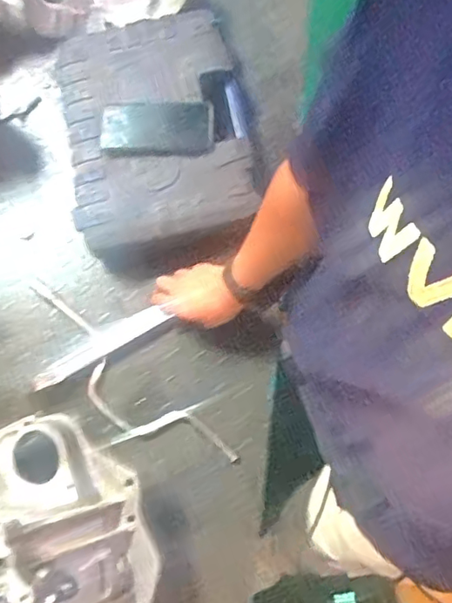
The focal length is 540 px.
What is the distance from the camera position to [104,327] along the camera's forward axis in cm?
79.9

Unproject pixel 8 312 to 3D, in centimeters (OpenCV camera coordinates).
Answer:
(-33.1, 1.6, 81.5)

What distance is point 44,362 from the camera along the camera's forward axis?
799 mm

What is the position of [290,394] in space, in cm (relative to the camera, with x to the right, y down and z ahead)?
(9.0, 13.0, 78.4)

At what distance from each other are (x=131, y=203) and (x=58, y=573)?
46.0 cm

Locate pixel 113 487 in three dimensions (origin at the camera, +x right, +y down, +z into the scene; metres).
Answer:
(-0.137, 0.225, 0.674)

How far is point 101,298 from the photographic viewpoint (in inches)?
32.32

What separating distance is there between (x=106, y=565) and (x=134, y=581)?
0.158 feet

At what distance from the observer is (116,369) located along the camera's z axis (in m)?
0.782

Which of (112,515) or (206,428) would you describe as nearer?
(112,515)

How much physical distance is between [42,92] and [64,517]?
25.29 inches

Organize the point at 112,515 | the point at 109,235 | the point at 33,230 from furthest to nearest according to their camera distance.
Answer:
1. the point at 33,230
2. the point at 109,235
3. the point at 112,515

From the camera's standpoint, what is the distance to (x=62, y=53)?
81.6cm

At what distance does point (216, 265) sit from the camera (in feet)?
2.464

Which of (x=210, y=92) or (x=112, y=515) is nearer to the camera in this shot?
(x=112, y=515)

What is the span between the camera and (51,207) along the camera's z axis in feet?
2.790

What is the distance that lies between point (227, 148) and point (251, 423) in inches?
15.41

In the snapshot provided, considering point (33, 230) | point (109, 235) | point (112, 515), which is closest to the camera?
point (112, 515)

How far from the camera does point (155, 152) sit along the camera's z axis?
774 mm

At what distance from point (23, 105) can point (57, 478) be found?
1.883ft

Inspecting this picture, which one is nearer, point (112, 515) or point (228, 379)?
point (112, 515)

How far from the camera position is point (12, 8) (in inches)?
32.06

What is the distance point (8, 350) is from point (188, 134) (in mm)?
414
